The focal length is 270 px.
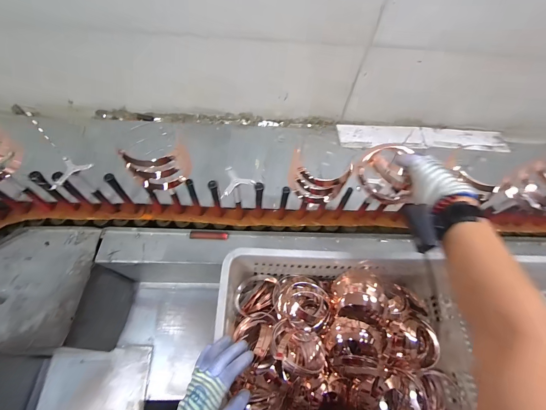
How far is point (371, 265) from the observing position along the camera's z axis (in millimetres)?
620

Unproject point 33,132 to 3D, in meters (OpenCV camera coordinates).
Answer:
(-0.457, -0.138, 0.510)

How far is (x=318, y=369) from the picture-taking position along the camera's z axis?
54.1cm

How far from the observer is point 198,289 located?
0.791 meters

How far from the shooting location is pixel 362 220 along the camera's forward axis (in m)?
0.720

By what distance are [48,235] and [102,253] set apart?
14.8cm

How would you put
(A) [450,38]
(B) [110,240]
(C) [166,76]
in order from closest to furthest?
(B) [110,240] → (A) [450,38] → (C) [166,76]

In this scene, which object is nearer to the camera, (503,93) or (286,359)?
(286,359)

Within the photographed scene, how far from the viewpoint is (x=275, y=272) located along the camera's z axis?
2.109ft

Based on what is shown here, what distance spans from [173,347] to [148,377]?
0.085 m

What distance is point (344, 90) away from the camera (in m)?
0.811

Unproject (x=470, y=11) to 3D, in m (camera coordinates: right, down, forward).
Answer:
(0.497, -0.487, 0.674)

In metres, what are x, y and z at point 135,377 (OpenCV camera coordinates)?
(-0.349, 0.437, 0.679)

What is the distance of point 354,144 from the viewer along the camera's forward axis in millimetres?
872

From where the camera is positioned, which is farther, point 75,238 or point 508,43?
point 508,43

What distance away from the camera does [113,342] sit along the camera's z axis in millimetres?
684

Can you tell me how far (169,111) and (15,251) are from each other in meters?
0.566

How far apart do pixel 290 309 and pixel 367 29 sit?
70.4cm

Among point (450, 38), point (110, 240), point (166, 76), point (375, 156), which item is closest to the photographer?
point (375, 156)

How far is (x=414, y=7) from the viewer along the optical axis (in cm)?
63.4

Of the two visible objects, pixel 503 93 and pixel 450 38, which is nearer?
pixel 450 38

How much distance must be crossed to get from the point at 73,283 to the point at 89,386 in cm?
28.3

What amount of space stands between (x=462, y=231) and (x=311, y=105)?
0.623 metres
